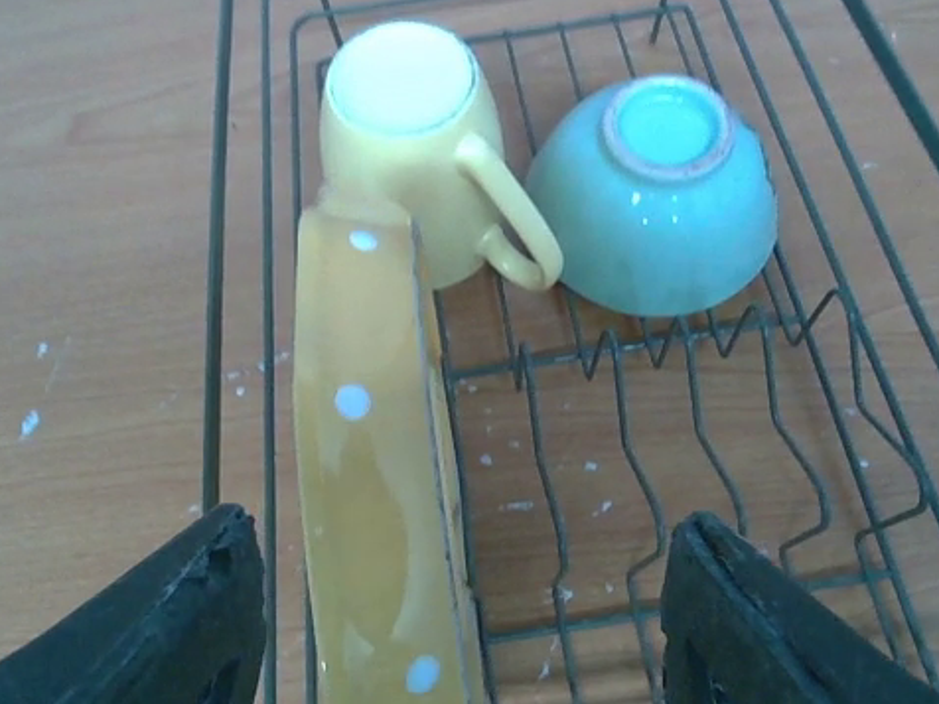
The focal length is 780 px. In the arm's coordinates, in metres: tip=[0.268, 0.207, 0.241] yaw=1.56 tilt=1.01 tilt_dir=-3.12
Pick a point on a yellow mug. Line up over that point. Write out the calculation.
Yellow mug: at (409, 119)
Going straight down, the gripper lands at: (512, 663)
Offset right in the picture ≈ -0.027 m
Offset up in the picture ≈ 0.170 m
Picture right, in the arm's axes = (cos(yaw), sin(yaw)) = (cos(1.56), sin(1.56)) = (0.011, 1.000)
Picture up, in the arm's axes = (-sin(yaw), cos(yaw)) = (-1.000, 0.011)
Move = offset right × picture right + offset up × picture up = -0.027 × (0.011, 1.000) + 0.170 × (-1.000, 0.011) = (-0.170, -0.025) m
Target = tip + move = (0.268, 0.207) + (-0.170, -0.025) = (0.098, 0.182) m
Distance to move = √((-0.170)² + (-0.025)²) = 0.172 m
Lined up before moving (within 0.02 m)? 0.172 ≥ 0.02, so no
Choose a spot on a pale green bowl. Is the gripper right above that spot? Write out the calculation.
Pale green bowl: at (650, 188)
Going straight down, the gripper lands at: (512, 663)
Offset right in the picture ≈ 0.064 m
Offset up in the picture ≈ 0.168 m
Picture right, in the arm's axes = (cos(yaw), sin(yaw)) = (cos(1.56), sin(1.56)) = (0.011, 1.000)
Picture up, in the arm's axes = (-sin(yaw), cos(yaw)) = (-1.000, 0.011)
Move = offset right × picture right + offset up × picture up = 0.064 × (0.011, 1.000) + 0.168 × (-1.000, 0.011) = (-0.167, 0.066) m
Target = tip + move = (0.268, 0.207) + (-0.167, 0.066) = (0.101, 0.273) m
Distance to move = √((-0.167)² + 0.066²) = 0.180 m
Lined up (within 0.02 m)? 0.180 ≥ 0.02, so no
